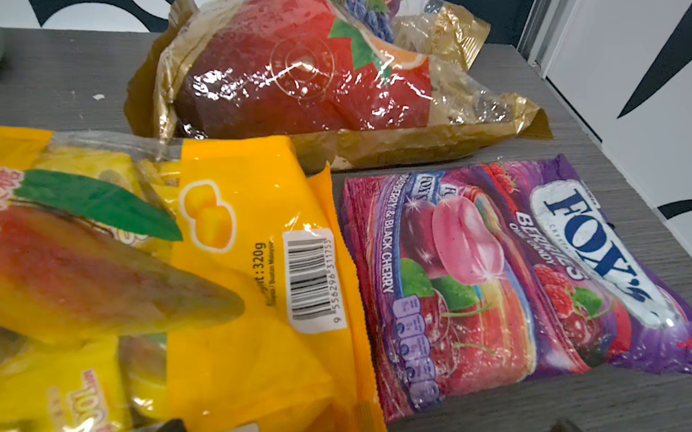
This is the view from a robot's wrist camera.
[INFO] pixel <110, 303> camera distance: 0.120 meters
[INFO] straight-line distance pixel <215, 403> to pixel <582, 112>: 0.449 meters
[INFO] pixel <560, 22> range from camera: 0.410 meters
[INFO] pixel <602, 244> observed depth: 0.180 meters
[INFO] distance camera to pixel <582, 112>: 0.395 meters
[INFO] pixel <598, 86> z-depth: 0.372 meters
[INFO] less depth (pixel <522, 173> vs pixel <215, 403>): pixel <215, 403>
